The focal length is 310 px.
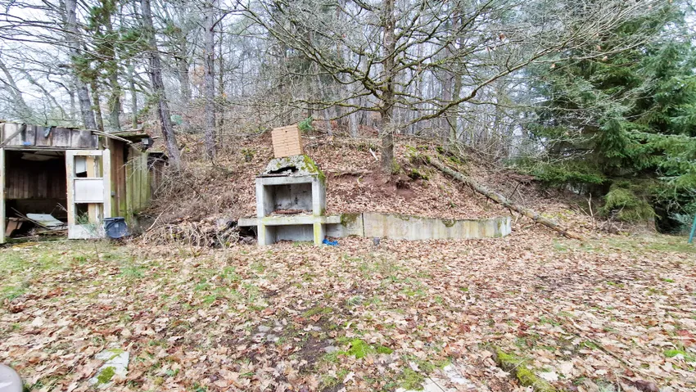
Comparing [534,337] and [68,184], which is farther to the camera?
[68,184]

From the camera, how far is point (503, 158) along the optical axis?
39.6ft

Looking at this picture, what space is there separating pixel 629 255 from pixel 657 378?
5.15 metres

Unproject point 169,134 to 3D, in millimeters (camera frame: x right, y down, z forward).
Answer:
(-5694, -1954, 9852)

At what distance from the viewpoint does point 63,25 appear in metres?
3.54

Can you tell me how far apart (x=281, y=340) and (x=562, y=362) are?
2.42 m

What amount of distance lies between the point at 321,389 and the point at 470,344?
143 centimetres

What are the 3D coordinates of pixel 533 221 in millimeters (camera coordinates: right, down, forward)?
(5734, 785, 9570)

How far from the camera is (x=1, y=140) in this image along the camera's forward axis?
23.0 feet

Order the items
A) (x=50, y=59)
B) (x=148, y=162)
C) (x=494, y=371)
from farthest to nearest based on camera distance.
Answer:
(x=148, y=162) → (x=50, y=59) → (x=494, y=371)

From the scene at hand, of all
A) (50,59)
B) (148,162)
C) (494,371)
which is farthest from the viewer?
(148,162)

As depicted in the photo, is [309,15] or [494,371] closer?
[494,371]

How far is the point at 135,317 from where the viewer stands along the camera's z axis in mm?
3344

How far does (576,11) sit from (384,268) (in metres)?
7.11

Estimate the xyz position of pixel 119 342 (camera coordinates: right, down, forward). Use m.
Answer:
(-2.10, 1.35, 2.84)

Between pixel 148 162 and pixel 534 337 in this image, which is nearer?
pixel 534 337

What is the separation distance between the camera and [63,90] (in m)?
12.1

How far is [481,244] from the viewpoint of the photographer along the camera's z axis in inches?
293

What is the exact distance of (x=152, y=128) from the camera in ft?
48.5

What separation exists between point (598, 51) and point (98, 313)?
10.7 m

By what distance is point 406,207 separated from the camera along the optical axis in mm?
8664

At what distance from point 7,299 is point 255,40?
48.3 feet

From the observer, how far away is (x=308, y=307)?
3736 millimetres
